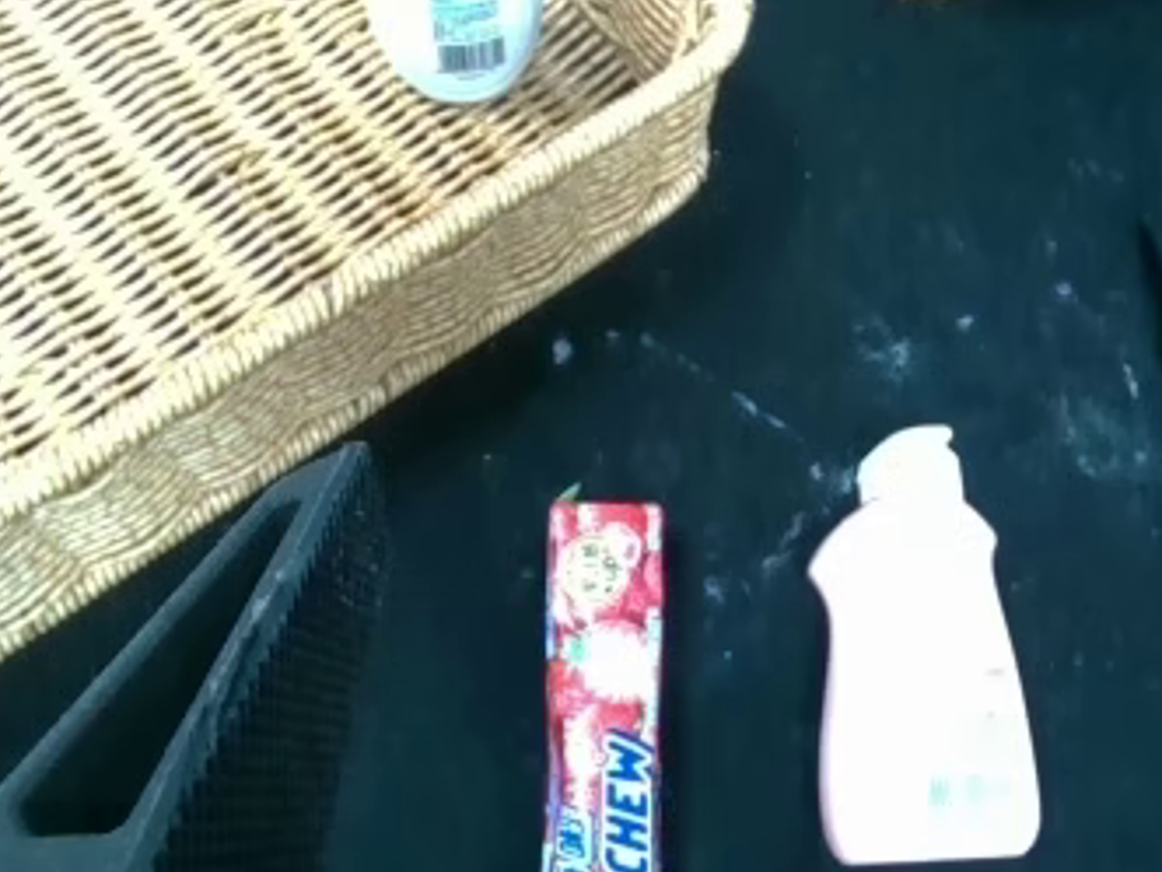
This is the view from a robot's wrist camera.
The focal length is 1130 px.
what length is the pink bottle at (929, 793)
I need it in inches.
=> Roughly 5 in.
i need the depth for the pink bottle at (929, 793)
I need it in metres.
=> Roughly 0.28 m.
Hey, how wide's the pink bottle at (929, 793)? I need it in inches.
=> Roughly 2 in.
